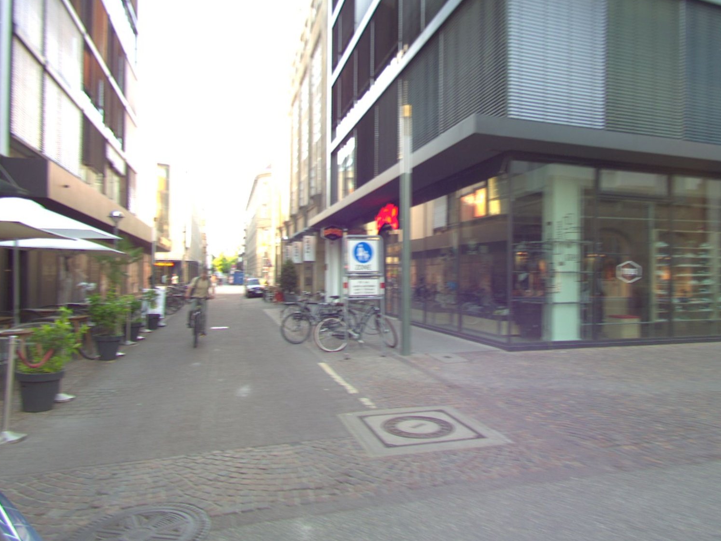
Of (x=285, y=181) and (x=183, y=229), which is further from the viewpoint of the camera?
(x=183, y=229)

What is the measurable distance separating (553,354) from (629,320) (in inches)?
100

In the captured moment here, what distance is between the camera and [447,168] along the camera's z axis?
10693 millimetres

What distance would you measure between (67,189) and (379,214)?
32.6ft

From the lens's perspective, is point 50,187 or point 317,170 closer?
point 50,187

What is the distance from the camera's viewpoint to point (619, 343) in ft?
32.1

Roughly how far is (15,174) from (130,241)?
13.7 feet

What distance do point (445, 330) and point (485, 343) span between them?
190cm

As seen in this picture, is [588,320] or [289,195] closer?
[588,320]

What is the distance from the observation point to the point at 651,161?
32.4 feet

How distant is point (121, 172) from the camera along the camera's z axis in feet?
92.8

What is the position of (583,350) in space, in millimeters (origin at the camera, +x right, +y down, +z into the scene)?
(4364, 1525, 9219)

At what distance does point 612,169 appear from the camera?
33.6 feet

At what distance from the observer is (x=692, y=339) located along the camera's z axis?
1022 centimetres

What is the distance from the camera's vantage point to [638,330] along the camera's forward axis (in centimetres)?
1026

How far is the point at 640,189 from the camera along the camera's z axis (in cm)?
1026

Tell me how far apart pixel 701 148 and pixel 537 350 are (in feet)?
16.9

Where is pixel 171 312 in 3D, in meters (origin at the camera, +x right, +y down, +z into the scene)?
(-8.23, 1.80, 21.32)

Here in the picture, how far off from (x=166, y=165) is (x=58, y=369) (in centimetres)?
6491

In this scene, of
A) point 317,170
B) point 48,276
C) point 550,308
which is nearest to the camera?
point 550,308

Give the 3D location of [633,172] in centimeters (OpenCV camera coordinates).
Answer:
(605, -210, 1035)

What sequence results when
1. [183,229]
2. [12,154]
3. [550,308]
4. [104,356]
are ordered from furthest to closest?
[183,229] → [12,154] → [550,308] → [104,356]

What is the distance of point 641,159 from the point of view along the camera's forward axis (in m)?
9.70
